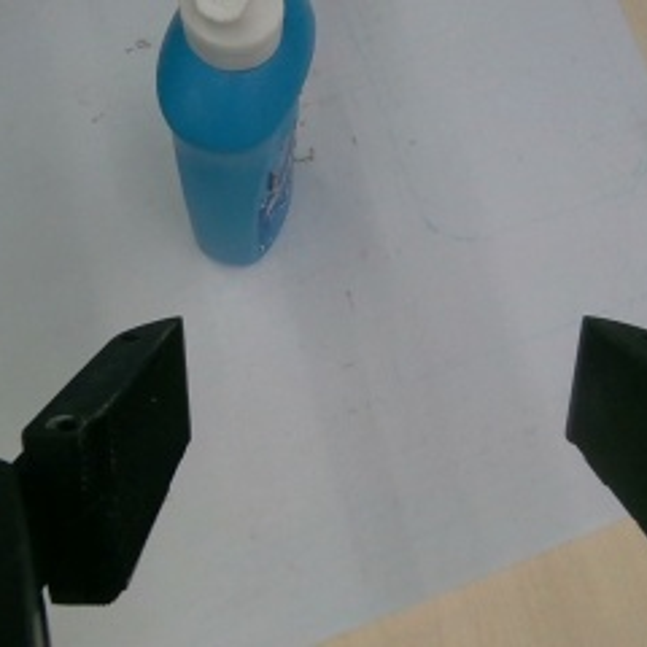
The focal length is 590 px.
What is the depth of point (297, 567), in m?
0.338
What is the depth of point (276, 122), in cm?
21.2
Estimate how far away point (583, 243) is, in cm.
39.4
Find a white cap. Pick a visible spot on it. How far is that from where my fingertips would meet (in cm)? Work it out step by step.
Where the fingertips would meet: pixel (371, 357), depth ≈ 11.2 cm
White cap: pixel (233, 28), depth ≈ 18.0 cm
Ahead = object depth - fingertip depth = 18.0 - 11.2 = 6.8 cm
Right of the fingertips ≈ -3.7 cm
Down from the fingertips ≈ -9.8 cm
Distance = √(ahead² + right² + down²) = √(6.8² + (-3.7)² + (-9.8)²) = 12.5 cm
